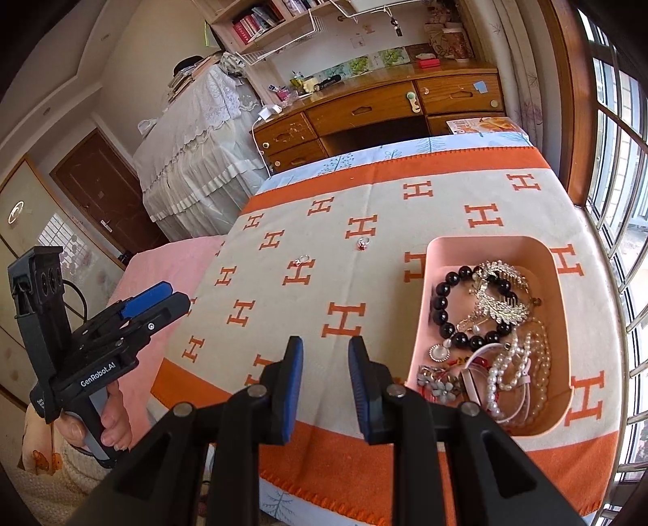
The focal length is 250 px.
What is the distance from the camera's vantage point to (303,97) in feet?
3.615

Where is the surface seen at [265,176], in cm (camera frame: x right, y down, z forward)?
(-34.1, -59.7, 132.2)

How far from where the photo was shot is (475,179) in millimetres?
305

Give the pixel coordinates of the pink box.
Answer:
(421, 307)

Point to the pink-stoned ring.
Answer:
(301,260)

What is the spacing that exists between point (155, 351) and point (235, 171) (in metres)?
1.003

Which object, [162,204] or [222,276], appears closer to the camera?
[222,276]

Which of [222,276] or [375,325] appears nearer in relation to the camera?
[375,325]

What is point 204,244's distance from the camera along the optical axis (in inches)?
36.31

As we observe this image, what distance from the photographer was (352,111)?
85.7 cm

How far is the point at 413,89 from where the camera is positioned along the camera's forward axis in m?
0.685

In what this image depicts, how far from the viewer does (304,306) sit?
0.310 m

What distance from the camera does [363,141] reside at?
1062 millimetres

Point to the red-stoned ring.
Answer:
[363, 243]

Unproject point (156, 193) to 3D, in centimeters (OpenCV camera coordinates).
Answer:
(-142.3, -72.6, 165.9)

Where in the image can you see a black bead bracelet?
(444, 311)

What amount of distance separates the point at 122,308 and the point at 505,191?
1.599 ft

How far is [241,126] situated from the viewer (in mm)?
1143

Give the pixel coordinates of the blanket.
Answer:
(405, 225)

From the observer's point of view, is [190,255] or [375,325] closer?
[375,325]

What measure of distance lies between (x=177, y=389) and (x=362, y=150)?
606mm

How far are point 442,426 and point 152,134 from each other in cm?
231.0

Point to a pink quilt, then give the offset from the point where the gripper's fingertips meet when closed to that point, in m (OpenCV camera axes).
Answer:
(170, 266), offset (-0.709, -0.092, 0.849)
